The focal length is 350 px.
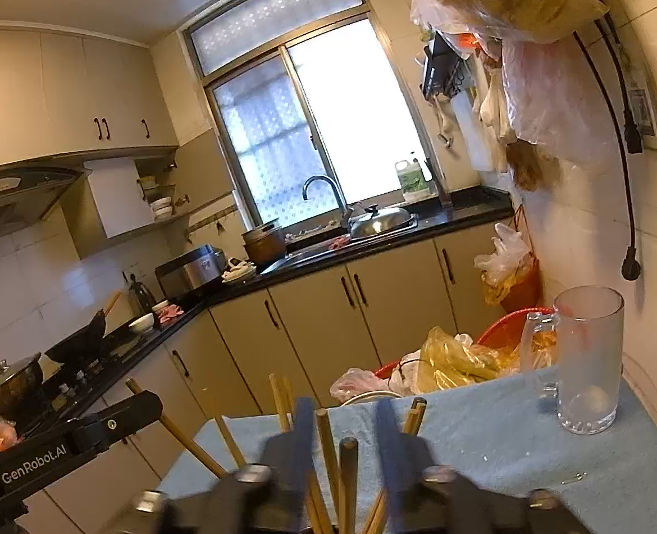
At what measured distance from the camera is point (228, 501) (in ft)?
0.204

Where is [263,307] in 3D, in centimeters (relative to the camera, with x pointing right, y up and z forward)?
(-29.8, -18.2, 154.2)

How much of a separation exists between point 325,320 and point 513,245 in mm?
846

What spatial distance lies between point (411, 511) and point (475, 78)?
1.072 m

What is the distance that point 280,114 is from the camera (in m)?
1.982

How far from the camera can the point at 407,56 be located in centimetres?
161.2

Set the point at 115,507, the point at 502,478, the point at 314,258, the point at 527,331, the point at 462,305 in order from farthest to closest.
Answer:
1. the point at 314,258
2. the point at 462,305
3. the point at 115,507
4. the point at 527,331
5. the point at 502,478

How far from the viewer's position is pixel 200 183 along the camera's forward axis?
2030 millimetres

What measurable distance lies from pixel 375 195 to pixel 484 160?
0.754 m

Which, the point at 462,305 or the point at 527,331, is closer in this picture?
the point at 527,331

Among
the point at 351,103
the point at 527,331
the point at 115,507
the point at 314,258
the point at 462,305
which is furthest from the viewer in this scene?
the point at 351,103

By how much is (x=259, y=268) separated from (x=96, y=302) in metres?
0.931

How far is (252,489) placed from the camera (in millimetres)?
66

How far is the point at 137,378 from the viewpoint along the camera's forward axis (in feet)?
3.574

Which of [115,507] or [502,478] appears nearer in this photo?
[502,478]

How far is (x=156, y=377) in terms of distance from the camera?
1179 mm

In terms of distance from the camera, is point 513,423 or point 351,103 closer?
point 513,423

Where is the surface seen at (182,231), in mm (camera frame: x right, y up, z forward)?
(-964, 261, 2148)

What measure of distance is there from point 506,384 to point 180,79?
2.383 metres

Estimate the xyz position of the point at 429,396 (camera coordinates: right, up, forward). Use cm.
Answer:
(14.7, -18.6, 46.1)

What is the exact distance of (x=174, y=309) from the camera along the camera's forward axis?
1540 millimetres

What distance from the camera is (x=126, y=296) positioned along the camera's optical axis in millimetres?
1714

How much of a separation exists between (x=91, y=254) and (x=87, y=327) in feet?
2.001
